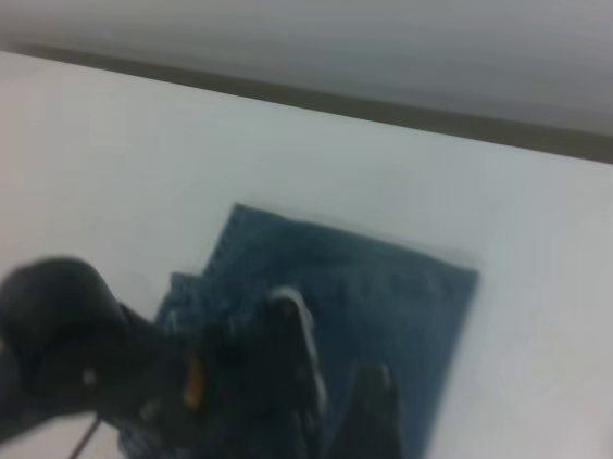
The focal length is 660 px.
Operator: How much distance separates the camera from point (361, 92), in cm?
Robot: Approx. 70.1 centimeters.
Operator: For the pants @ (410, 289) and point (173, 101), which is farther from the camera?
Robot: Point (173, 101).
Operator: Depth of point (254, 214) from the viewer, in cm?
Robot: Approx. 62.4 centimeters.
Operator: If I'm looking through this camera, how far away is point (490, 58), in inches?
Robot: Approx. 22.4 inches.
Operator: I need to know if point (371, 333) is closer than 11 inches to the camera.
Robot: Nope.
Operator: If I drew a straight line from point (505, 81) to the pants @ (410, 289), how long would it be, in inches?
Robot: Approx. 8.3 inches.
